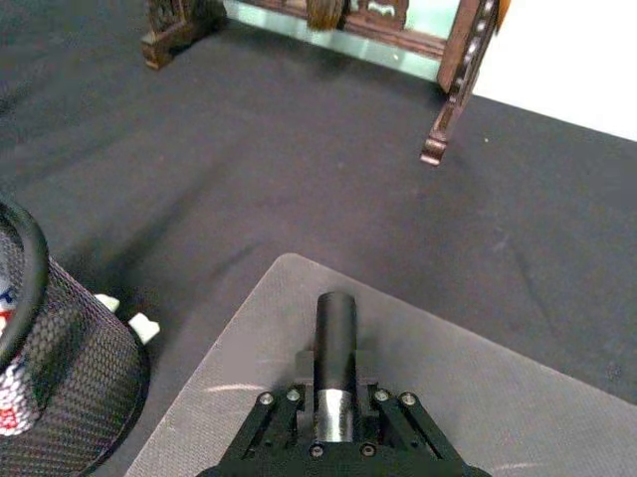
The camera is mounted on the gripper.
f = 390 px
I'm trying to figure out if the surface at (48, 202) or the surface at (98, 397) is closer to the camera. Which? The surface at (98, 397)
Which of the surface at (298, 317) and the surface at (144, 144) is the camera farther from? The surface at (144, 144)
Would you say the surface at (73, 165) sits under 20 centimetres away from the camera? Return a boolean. False
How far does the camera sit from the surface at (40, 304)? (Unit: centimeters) ~10.8 centimetres
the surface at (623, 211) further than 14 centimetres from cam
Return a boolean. True
